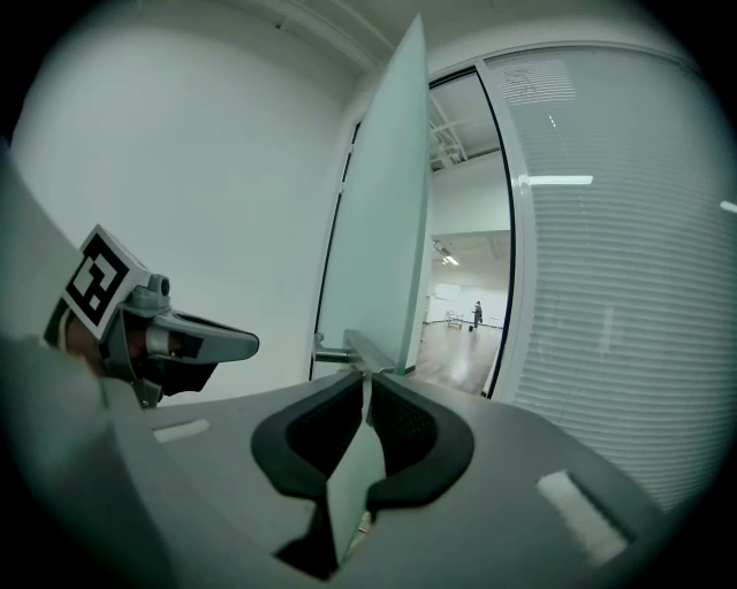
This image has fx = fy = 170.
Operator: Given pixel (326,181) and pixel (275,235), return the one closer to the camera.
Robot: Looks like pixel (275,235).
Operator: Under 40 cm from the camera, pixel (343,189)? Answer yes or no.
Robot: No.
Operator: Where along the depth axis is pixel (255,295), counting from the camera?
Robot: Somewhere near 83.1 cm.
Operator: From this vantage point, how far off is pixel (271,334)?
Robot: Close to 88.7 cm.
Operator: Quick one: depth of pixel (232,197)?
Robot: Approximately 71.0 cm.
